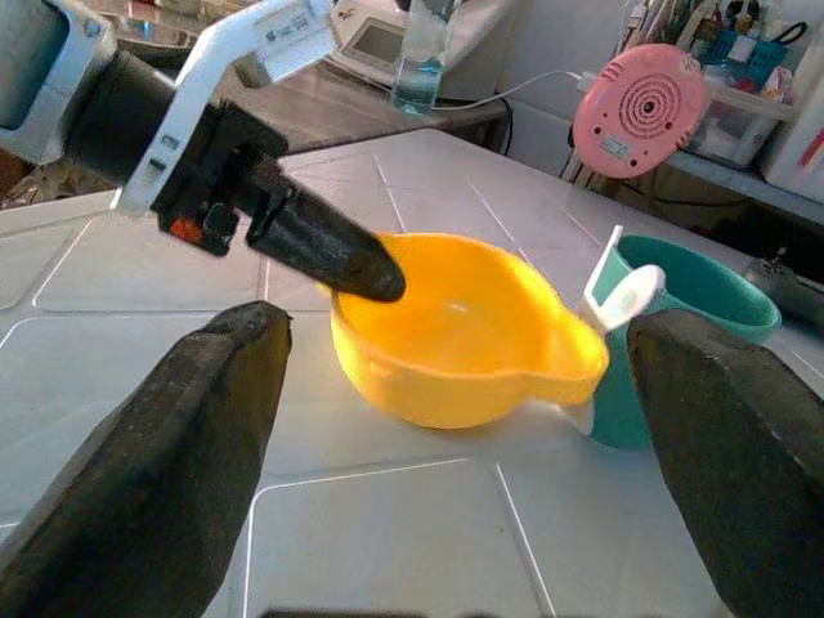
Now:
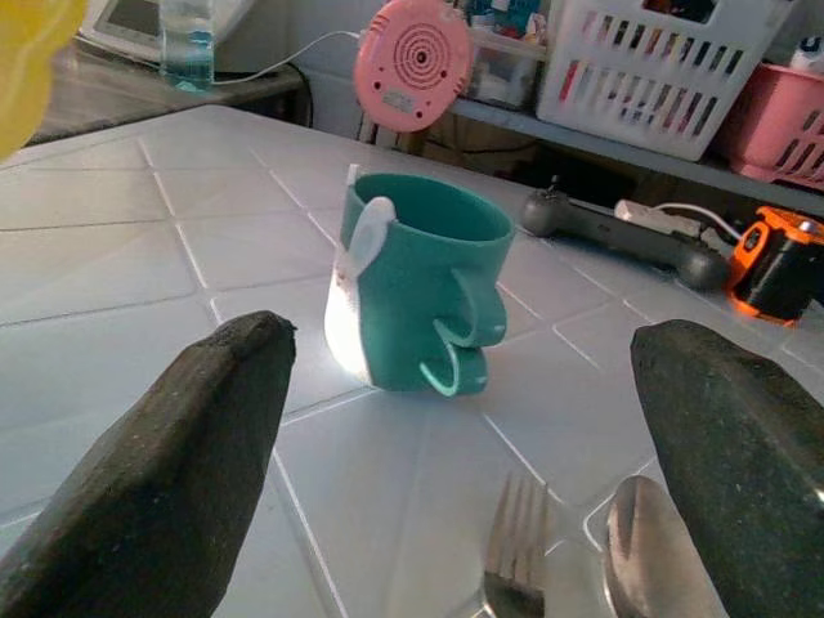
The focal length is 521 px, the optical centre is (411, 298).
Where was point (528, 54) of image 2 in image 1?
[768, 113]
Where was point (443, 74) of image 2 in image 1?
[668, 125]
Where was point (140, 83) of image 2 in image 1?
[371, 103]
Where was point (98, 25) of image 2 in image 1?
[345, 49]
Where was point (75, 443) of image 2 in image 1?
[343, 427]
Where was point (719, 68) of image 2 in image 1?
out of view
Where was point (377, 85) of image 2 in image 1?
[597, 130]
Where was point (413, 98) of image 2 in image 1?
[631, 146]
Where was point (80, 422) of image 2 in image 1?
[346, 410]
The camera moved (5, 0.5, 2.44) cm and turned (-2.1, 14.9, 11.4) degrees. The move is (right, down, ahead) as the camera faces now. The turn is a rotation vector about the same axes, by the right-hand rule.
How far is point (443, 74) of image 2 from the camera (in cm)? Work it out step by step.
In image 1: (668, 125)
Lens distortion: small
Corrected for the turn = (668, 125) rotated by (2.1, -14.9, -11.4) degrees = (482, 86)
Shift in x = 482 - 443 = 39 px
Pixels from centre = 482 - 411 = 71 px
Depth = (focal length * move right - pixels from centre * move ahead) / shift = (521 * 5 - 71 * 2.44) / 39 = (2605 - 173.24) / 39 = 2431.76 / 39 = 62.4 cm
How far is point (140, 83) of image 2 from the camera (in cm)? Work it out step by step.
In image 1: (371, 103)
Lens distortion: small
Corrected for the turn = (371, 103) rotated by (2.1, -14.9, -11.4) degrees = (184, 94)
Shift in x = 184 - 140 = 44 px
Pixels from centre = 184 - 411 = -227 px
Depth = (focal length * move right - pixels from centre * move ahead) / shift = (521 * 5 - (-227) * 2.44) / 44 = (2605 - (-553.88)) / 44 = 3158.88 / 44 = 71.8 cm
